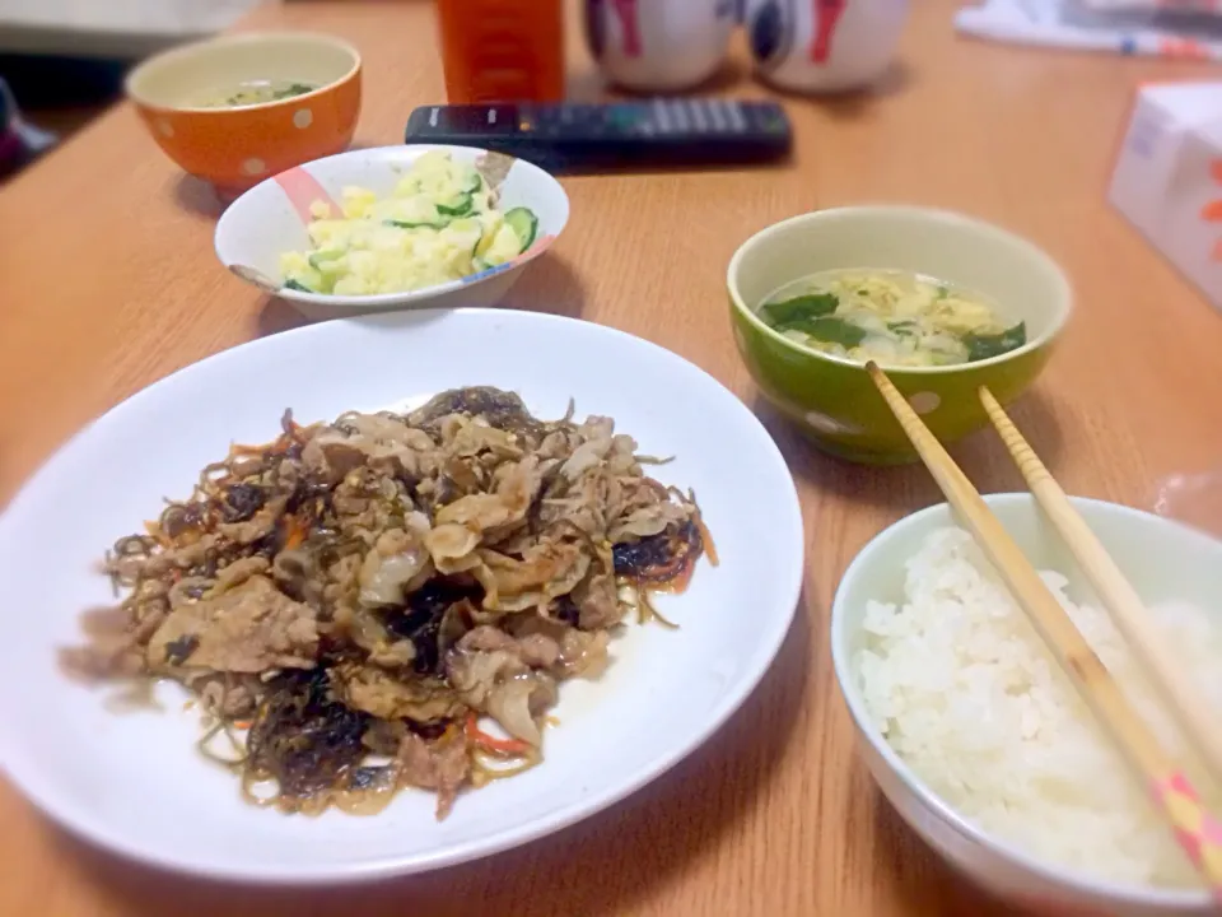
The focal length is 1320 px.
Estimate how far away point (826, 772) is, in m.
0.384
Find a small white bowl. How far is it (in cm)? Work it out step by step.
Position in the image: (376, 172)
Edges: (215, 238), (567, 213)
Apparent span = sqrt((567 - 215)**2 + (238 - 213)**2) = 353 px
Actual span ~ 15.0 cm
Depth = focal length * actual span / apparent span = 1320 * 15.0 / 353 = 56.1 cm
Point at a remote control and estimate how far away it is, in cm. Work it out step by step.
Position in the image: (612, 133)
Edges: (406, 133), (788, 133)
Apparent span = 788 - 406 = 382 px
Actual span ~ 19.3 cm
Depth = focal length * actual span / apparent span = 1320 * 19.3 / 382 = 66.7 cm
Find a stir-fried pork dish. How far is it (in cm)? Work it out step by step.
Position in the image: (395, 591)
Edges: (74, 673), (695, 510)
Apparent span = sqrt((695 - 74)**2 + (673 - 510)**2) = 642 px
Actual span ~ 20.0 cm
Depth = focal length * actual span / apparent span = 1320 * 20.0 / 642 = 41.1 cm
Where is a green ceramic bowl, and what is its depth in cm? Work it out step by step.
Position in the image: (891, 247)
Edges: (736, 336), (1069, 303)
Apparent span = sqrt((1069 - 736)**2 + (336 - 303)**2) = 335 px
Actual span ~ 11.8 cm
Depth = focal length * actual span / apparent span = 1320 * 11.8 / 335 = 46.5 cm
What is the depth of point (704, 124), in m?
0.674
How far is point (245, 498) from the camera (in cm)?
44.4
